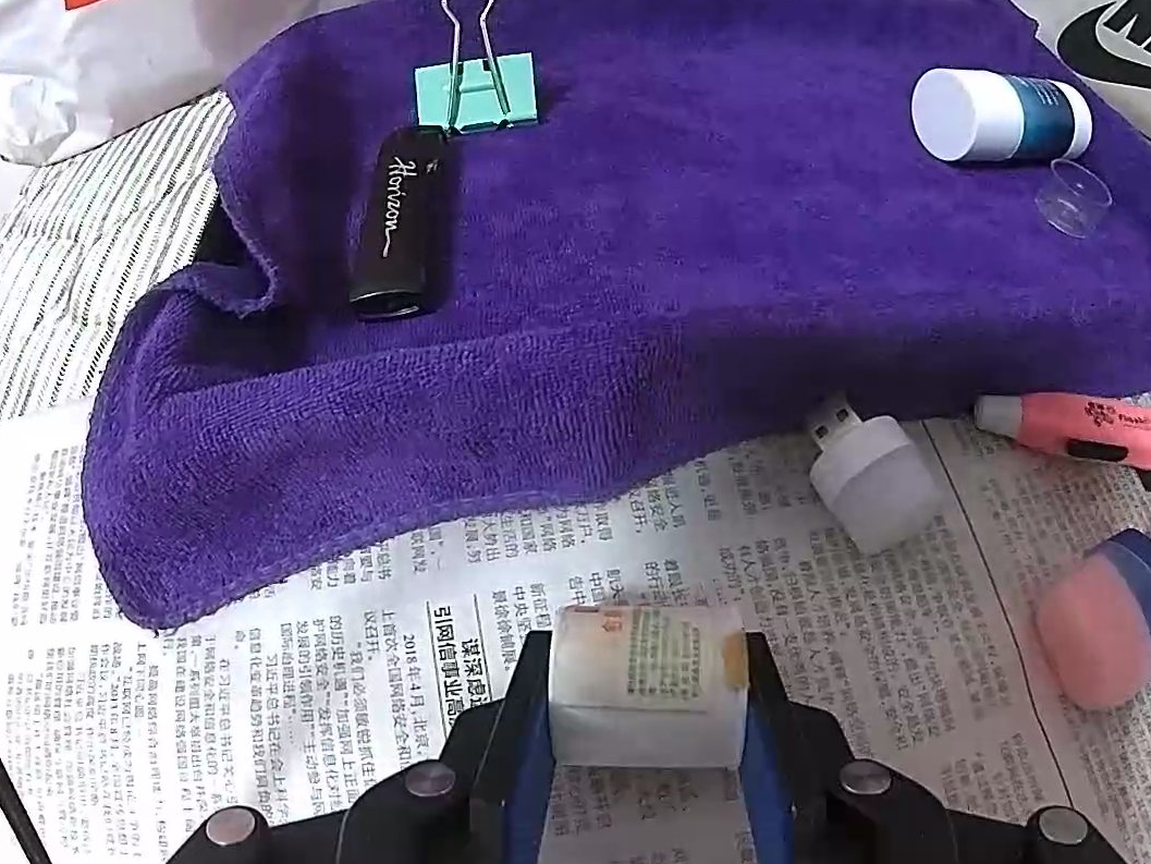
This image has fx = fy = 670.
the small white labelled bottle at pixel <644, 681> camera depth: 101 millimeters
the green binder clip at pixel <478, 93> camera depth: 196 millimeters
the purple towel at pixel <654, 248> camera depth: 175 millimeters
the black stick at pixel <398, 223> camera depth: 163 millimeters
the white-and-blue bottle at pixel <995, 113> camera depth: 186 millimeters
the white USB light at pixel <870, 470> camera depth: 129 millimeters
